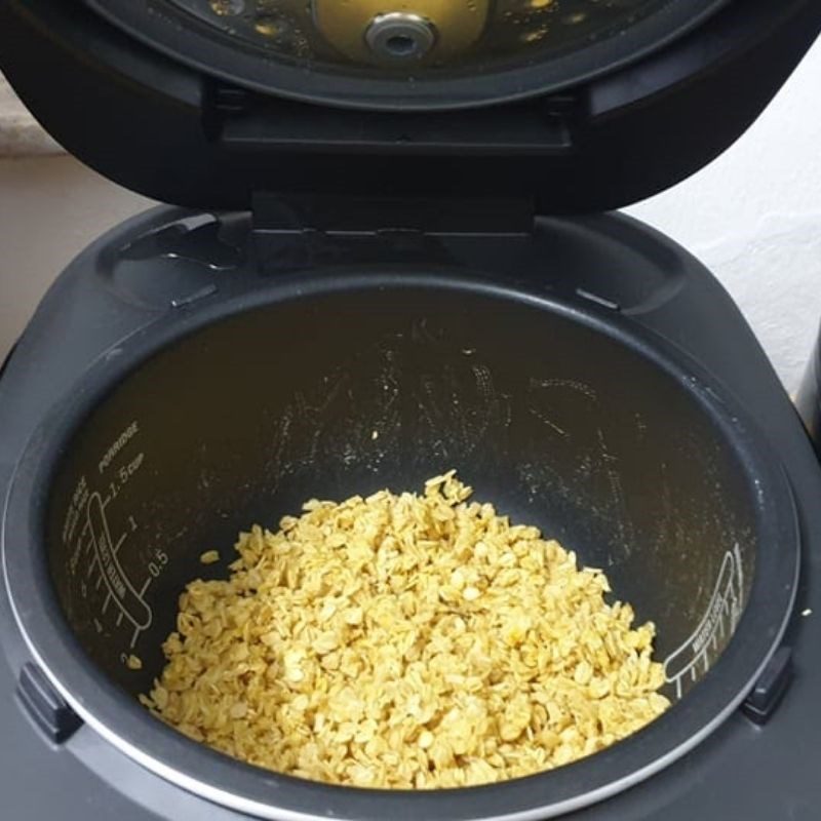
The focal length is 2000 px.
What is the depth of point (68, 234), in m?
0.887
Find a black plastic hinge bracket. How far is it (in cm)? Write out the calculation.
Position in the image: (376, 228)
Endpoints: (252, 234), (534, 220)
Size in pixels = √((534 − 252)² + (234 − 220)²) = 282 px
Real size ≈ 10.0 cm
Depth = focal length × real size / size in pixels = 2000 × 10.0 / 282 = 70.9 cm
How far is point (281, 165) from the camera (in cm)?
68.5
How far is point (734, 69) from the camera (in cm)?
64.6
